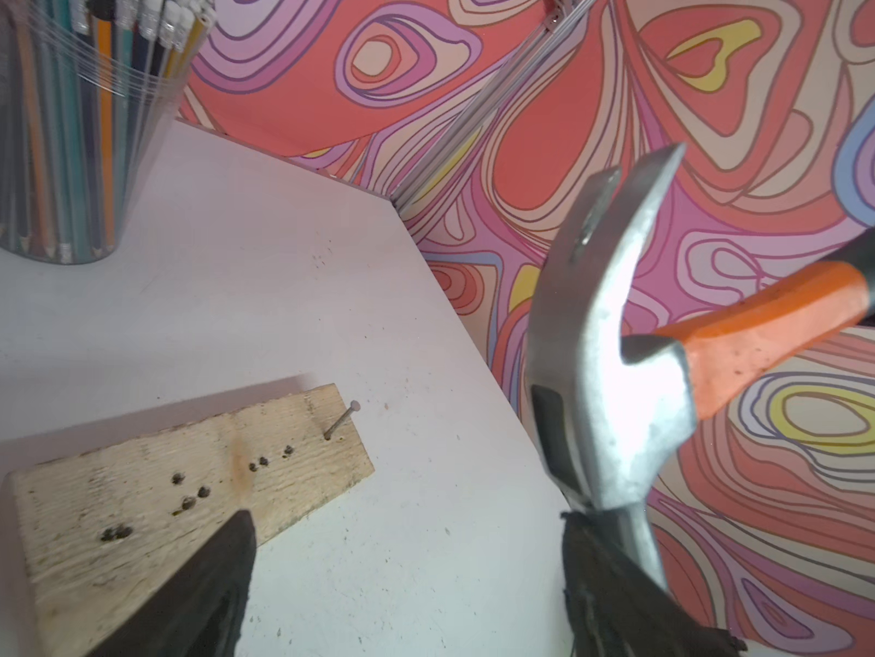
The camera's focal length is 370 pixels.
In a straight line, how far is the block @ (133,512) from the fingertips (cm)?

16.4

